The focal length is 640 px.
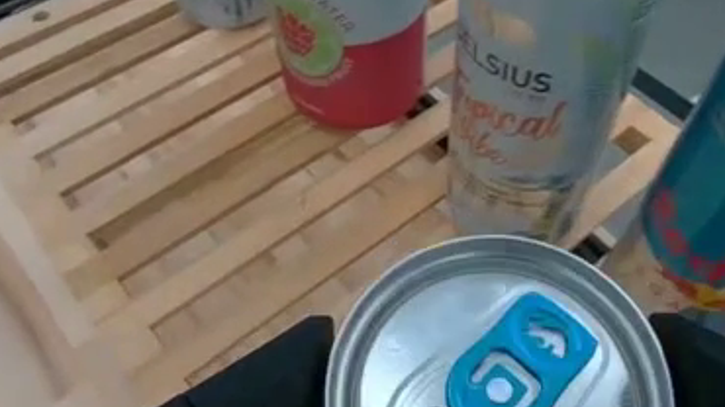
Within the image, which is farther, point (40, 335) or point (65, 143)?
point (40, 335)

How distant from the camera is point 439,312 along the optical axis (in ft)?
0.316

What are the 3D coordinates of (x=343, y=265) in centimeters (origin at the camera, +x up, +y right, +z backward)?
(-2.5, -0.7, -25.6)

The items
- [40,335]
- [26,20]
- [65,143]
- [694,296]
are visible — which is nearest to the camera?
[694,296]

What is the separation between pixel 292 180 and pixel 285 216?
0.020m

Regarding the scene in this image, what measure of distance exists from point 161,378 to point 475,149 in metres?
0.140

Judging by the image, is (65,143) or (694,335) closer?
(694,335)

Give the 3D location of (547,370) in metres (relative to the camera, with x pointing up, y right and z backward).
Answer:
(-0.024, 0.026, -0.087)

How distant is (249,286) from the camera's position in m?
0.255

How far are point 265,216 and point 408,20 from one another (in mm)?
99

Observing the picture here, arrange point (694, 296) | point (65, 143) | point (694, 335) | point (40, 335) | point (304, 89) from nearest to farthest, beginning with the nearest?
point (694, 335) → point (694, 296) → point (304, 89) → point (65, 143) → point (40, 335)

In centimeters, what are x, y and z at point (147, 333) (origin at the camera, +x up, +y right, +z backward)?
(-4.9, -8.0, -24.7)

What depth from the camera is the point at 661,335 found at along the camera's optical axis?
95 millimetres

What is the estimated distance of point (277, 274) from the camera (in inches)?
10.06

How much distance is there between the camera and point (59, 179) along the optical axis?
11.50 inches

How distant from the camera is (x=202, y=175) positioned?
0.289 m

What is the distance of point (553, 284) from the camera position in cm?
9.5

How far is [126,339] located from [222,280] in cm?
4.0

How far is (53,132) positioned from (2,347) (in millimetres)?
201

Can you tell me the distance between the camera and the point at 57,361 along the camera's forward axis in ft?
1.395

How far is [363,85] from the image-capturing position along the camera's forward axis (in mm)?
265

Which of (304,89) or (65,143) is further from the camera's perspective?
(65,143)
